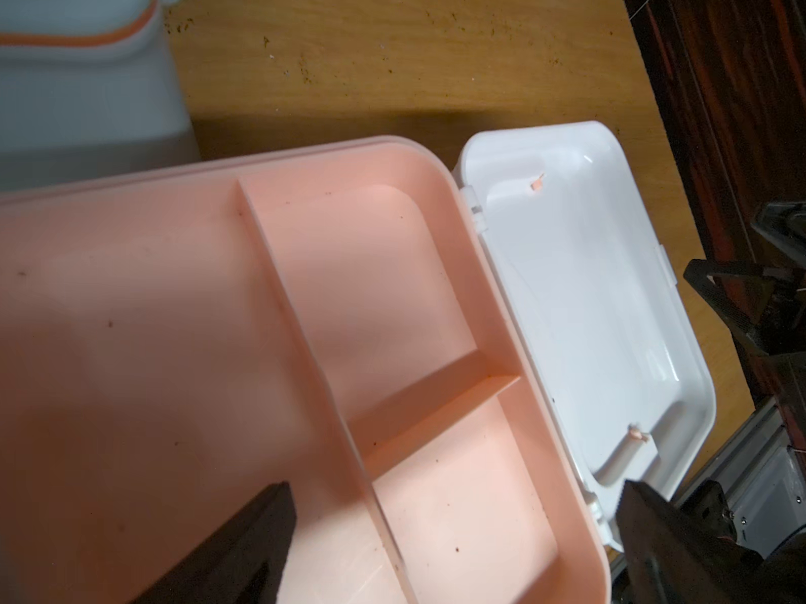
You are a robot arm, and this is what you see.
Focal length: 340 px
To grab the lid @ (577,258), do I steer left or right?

Right

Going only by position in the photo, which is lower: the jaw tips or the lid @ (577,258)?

The jaw tips

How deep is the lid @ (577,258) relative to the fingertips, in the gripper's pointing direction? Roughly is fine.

0.15 m

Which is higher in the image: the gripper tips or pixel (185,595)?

The gripper tips

